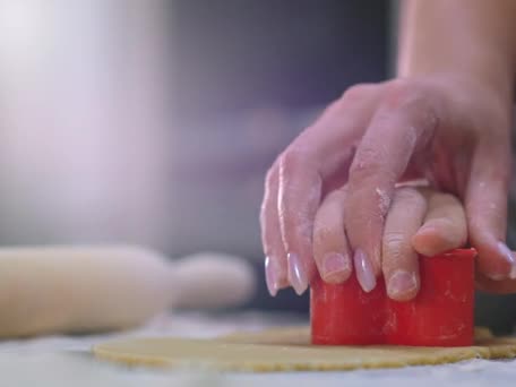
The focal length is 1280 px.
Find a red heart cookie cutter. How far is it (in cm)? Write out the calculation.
Position in the image: (397, 317)
Opposite edges: (310, 323), (473, 295)
Size in the image = √((473 - 310)² + (323 - 295)²) = 165 px
Actual size ≈ 7.2 cm
Depth = focal length · actual size / size in the image = 1280 · 7.2 / 165 = 55.9 cm
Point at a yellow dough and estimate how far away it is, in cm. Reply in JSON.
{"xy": [300, 351], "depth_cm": 53.8}
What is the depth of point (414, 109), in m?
0.621
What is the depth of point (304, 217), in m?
0.586
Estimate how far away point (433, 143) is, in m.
0.649
